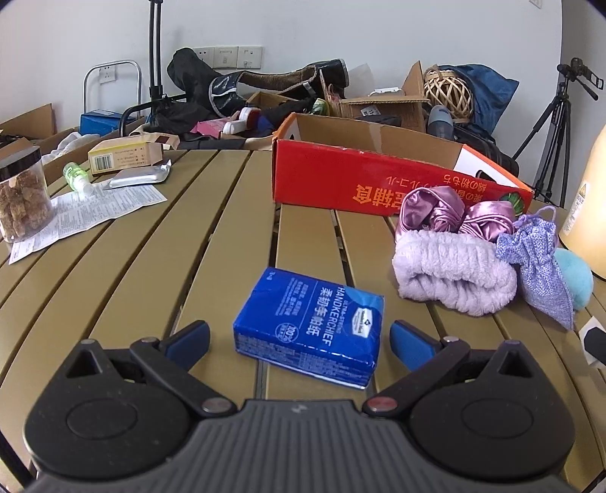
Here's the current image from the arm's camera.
Q1. Toward the silver foil pouch near (x=140, y=176): must the purple pouch near (x=538, y=261) shift left or right in the frame?
A1. Left

Q2. Toward the printed leaflet near (x=87, y=212), how far does the silver foil pouch near (x=140, y=176) need to go in each camera direction: left/right, up/down, forward/back? I need it in meters.
A2. Left 0.032 meters, down 0.057 meters and back 0.071 meters

Q3. right or left: where does the red cardboard box near (x=363, y=178) have to go to get to the silver foil pouch near (x=140, y=176)?
A3. Left

Q4. Against the purple pouch near (x=538, y=261), is the small green bottle farther from or nearer to the camera? Reply farther or closer.
A4. Farther

Q5. quick one: in the image, would the blue tissue pack go down or up to get to the small green bottle?
A5. Up

Q6. From the purple pouch near (x=538, y=261), which vertical direction in the image leads to the small green bottle? Say up or down.
A6. Up

Q7. In the wrist camera image, does the opened carton near (x=124, y=154) need to be moved right or left to be at the red cardboard box near (x=363, y=178)?
A7. Right

Q8. If someone dragged the blue tissue pack to the printed leaflet, would that drag bring the object closer to the camera or farther from it?
A8. Farther

